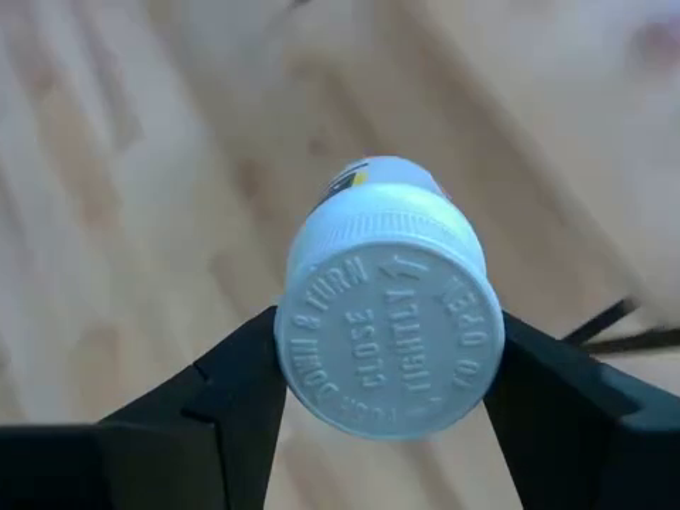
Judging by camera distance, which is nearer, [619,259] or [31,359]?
[619,259]

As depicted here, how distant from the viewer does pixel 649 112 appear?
22.8 centimetres

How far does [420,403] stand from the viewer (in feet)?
0.287

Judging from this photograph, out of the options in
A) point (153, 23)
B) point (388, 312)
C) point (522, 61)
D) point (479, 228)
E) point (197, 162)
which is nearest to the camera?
point (388, 312)

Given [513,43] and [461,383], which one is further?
[513,43]

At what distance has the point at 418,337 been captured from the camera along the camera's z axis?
8.3 centimetres

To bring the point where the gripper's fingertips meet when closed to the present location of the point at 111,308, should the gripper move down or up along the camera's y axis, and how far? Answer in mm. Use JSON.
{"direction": "down", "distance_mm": 26}

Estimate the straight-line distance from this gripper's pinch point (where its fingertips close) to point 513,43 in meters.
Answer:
0.204

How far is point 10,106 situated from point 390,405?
0.490 meters

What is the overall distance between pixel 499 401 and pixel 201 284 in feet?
1.043

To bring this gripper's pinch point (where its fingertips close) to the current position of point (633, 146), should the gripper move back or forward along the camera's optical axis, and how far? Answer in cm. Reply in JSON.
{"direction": "forward", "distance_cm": 11.5}

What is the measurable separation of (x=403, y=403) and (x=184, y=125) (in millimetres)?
382

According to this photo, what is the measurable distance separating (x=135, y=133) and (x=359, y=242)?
395 mm

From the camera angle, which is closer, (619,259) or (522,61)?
(619,259)

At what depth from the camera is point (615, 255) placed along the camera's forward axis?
21.3 centimetres

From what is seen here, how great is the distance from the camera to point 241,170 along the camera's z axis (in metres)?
0.395

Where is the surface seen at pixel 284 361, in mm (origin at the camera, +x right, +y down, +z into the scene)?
(-10, 20, 86)

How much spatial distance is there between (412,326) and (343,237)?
20mm

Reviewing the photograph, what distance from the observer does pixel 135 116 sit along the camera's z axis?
414 millimetres

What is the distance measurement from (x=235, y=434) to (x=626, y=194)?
224 millimetres

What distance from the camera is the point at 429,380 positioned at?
0.282ft

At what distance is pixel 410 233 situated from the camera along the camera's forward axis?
0.258 ft

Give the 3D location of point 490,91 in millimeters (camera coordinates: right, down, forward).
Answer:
(79, -86, 237)

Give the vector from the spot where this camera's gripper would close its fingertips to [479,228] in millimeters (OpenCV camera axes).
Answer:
(100, -38, 260)

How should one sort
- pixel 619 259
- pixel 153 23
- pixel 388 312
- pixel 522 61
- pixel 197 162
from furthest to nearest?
pixel 153 23, pixel 197 162, pixel 522 61, pixel 619 259, pixel 388 312

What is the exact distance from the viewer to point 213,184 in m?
0.394

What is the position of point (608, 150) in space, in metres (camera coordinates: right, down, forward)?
(0.134, -0.052, 0.224)
